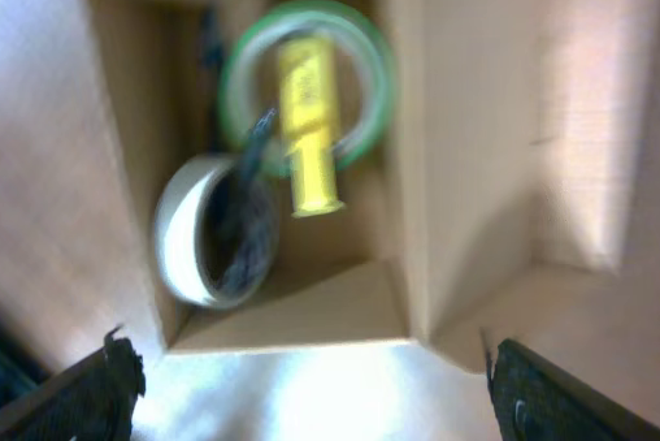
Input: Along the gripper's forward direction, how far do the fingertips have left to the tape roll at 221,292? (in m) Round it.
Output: Approximately 0.13 m.
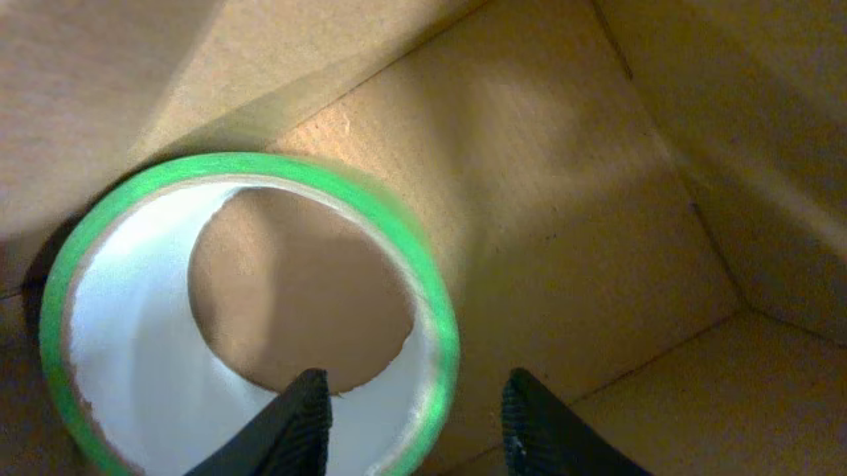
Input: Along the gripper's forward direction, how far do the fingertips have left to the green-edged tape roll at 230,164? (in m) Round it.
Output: Approximately 0.03 m.
